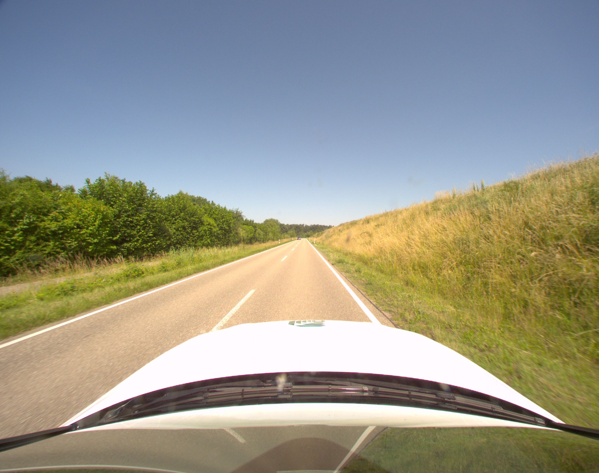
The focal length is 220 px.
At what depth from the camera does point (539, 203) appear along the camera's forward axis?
21.5 feet

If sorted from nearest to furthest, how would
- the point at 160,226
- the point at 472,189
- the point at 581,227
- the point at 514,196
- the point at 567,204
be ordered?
the point at 581,227, the point at 567,204, the point at 514,196, the point at 472,189, the point at 160,226

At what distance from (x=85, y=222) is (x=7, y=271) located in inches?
150

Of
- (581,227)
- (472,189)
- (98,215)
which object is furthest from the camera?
(472,189)

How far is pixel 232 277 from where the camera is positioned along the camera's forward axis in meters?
8.53

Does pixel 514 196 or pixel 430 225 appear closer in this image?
pixel 514 196

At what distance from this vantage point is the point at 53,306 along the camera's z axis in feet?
14.4

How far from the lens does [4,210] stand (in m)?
9.68

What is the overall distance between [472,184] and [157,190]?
936 inches

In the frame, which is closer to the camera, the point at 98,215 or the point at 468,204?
the point at 468,204

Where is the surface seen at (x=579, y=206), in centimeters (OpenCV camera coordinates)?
(743, -77, 603)

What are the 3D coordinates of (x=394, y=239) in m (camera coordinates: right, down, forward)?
(5.10, 0.23, 12.62)

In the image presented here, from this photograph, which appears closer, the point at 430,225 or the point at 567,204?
the point at 567,204

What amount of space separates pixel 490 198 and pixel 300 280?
1027cm

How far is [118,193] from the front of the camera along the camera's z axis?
1581cm

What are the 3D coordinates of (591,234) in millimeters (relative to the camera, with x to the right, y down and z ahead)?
(6536, -23, 5080)

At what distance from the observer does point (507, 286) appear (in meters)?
4.97

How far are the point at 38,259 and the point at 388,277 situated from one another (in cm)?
1603

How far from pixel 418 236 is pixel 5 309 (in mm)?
13977

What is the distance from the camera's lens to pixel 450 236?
32.0 ft

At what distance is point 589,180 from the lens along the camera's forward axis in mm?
7086

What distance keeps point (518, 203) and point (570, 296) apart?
14.4 feet

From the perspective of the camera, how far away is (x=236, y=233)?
132 ft
